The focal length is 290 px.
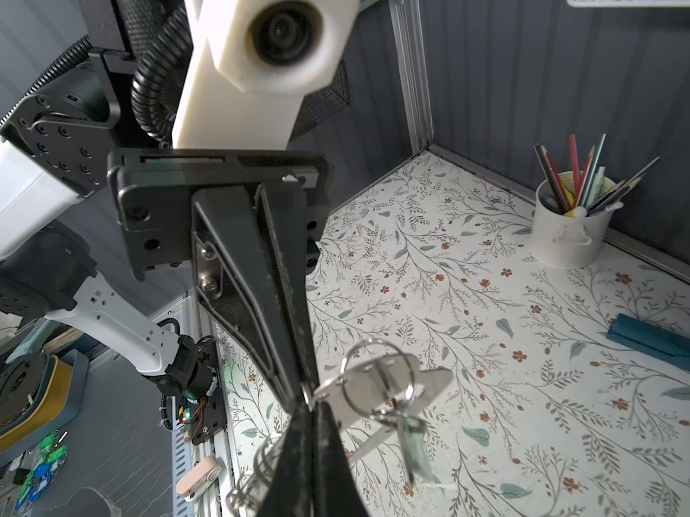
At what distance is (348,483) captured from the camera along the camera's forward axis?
65 millimetres

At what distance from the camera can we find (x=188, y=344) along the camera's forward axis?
1.682ft

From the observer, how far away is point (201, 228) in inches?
4.34

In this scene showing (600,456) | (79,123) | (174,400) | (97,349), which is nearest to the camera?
(79,123)

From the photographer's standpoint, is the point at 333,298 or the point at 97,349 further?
the point at 97,349

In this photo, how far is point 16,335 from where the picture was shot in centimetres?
85.7

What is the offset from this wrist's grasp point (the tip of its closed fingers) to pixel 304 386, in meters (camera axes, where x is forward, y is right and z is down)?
(0.003, -0.002, -0.008)

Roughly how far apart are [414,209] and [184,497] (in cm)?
68.5

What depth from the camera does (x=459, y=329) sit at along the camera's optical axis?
0.511 meters

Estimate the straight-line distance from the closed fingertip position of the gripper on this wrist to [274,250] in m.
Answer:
0.056

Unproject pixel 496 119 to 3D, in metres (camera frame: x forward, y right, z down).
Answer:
(0.637, 0.311, -0.273)

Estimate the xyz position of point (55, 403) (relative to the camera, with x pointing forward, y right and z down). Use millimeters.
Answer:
(621, -686, 323)

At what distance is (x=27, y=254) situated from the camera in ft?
0.935

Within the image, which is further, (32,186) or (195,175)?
(32,186)

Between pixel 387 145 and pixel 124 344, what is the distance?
751 millimetres

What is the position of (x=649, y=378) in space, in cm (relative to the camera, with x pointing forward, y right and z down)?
(40.8, 37.4, 13.9)

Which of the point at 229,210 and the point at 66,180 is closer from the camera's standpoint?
the point at 229,210

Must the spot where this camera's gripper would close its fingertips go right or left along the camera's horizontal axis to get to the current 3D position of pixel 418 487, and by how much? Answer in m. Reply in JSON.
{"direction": "right", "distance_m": 0.106}

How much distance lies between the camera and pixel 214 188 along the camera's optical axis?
0.349ft

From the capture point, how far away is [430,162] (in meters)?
0.795

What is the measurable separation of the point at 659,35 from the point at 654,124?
0.102m

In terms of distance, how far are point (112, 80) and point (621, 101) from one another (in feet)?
1.970

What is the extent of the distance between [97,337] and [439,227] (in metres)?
0.640

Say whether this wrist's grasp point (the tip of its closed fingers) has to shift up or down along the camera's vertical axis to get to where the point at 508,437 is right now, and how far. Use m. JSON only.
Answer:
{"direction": "down", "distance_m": 0.170}

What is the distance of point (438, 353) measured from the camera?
498 millimetres

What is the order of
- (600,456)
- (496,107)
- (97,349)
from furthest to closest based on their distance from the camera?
(97,349) → (496,107) → (600,456)

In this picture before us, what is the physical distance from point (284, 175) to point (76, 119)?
140mm
